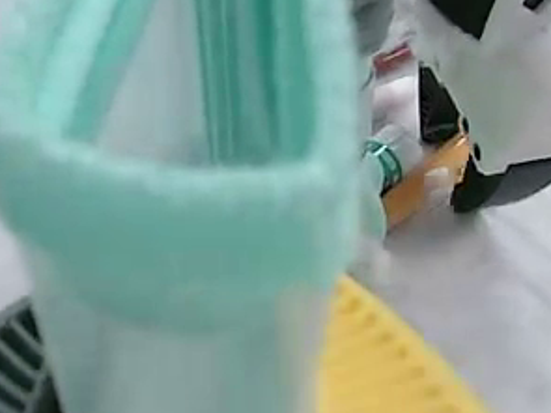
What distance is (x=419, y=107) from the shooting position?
349 mm

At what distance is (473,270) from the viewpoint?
0.316 m

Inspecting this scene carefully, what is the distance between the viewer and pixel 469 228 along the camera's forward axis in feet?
1.075

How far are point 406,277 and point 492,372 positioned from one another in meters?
0.042

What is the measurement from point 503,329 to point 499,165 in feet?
0.182

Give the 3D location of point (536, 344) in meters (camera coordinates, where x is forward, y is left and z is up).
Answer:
(0.298, -0.084, -0.044)

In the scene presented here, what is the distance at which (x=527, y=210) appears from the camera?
0.334 m

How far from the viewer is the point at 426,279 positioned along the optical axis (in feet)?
1.026

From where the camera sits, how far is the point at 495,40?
0.863 feet

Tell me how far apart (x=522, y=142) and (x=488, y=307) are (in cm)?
6.0

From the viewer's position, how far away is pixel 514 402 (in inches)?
11.21

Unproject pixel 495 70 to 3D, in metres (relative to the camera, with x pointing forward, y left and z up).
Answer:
(0.271, -0.068, 0.043)

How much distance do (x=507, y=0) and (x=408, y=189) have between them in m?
0.101

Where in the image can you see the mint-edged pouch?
(193,137)

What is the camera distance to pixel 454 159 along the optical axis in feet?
1.130
